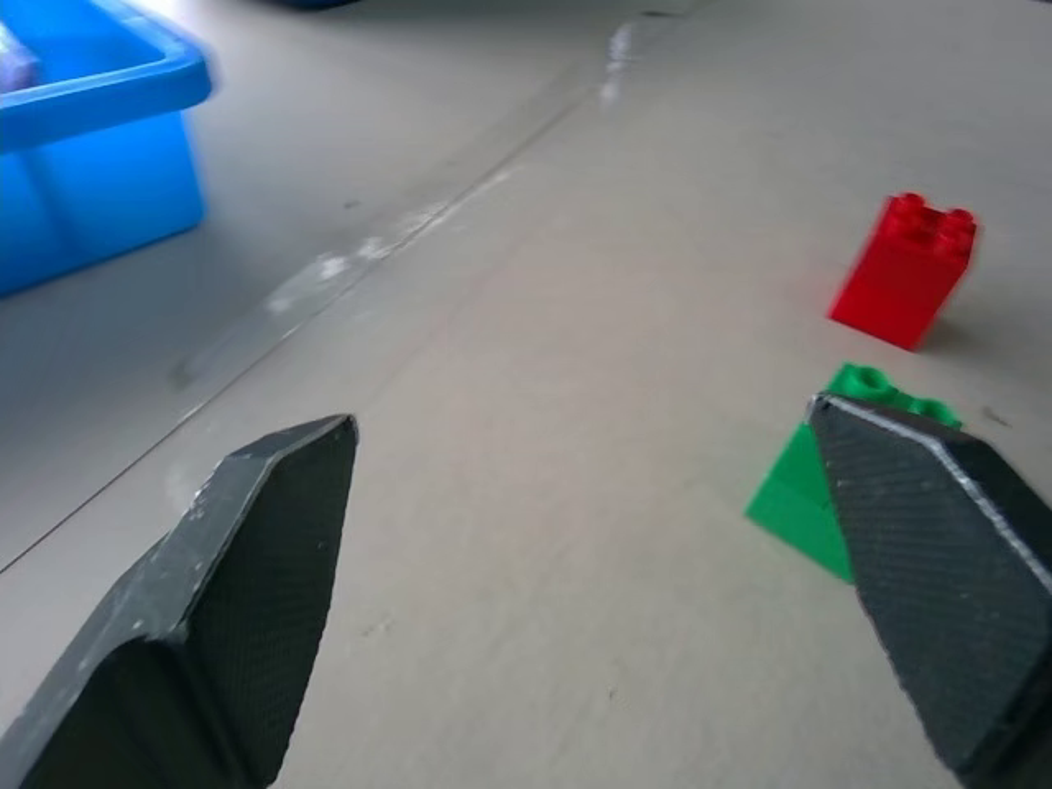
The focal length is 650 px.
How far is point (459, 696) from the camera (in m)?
0.135
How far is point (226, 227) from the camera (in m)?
0.246
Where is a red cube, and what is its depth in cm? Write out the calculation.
Position in the image: (903, 273)
Edges: (874, 336), (939, 210)
Apparent size = sqrt((939 - 874)^2 + (336 - 210)^2) = 142 px
Physical size: about 4.7 cm
Distance = focal length * physical size / apparent size = 650 * 4.7 / 142 = 21.5 cm
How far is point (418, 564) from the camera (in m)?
0.155
